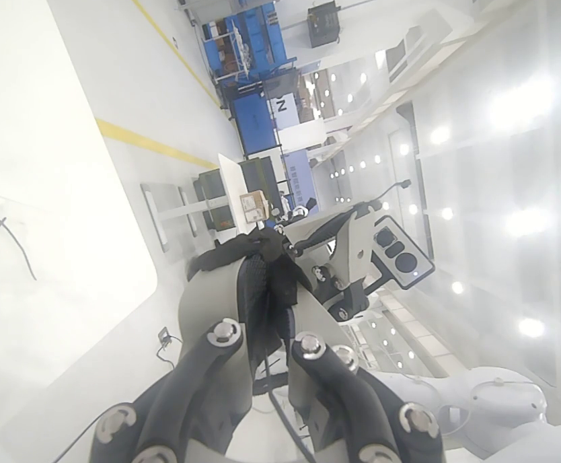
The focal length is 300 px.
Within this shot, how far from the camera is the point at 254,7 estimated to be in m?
5.069

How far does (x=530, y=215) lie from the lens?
12.597 ft

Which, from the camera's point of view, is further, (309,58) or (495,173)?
(309,58)

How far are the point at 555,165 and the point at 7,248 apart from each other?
15.311ft

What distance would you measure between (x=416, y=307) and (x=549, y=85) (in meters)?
4.126

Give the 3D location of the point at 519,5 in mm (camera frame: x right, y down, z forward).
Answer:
(2665, -2474, 3771)

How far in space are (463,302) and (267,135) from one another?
4.792 m

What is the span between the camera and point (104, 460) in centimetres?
6.2

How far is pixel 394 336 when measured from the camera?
583.2cm

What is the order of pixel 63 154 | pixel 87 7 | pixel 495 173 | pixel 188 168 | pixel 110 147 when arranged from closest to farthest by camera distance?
pixel 63 154 → pixel 110 147 → pixel 87 7 → pixel 188 168 → pixel 495 173

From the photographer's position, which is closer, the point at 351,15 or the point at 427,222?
the point at 351,15

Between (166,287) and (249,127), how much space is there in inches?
196.15

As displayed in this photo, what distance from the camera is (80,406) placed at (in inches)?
42.40

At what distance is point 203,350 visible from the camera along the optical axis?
0.277ft

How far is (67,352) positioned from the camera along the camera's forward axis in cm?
36.5

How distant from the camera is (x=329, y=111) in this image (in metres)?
6.772

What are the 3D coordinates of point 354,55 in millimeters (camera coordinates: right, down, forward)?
(1208, -2848, 5437)

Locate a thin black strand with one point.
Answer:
(280, 410)
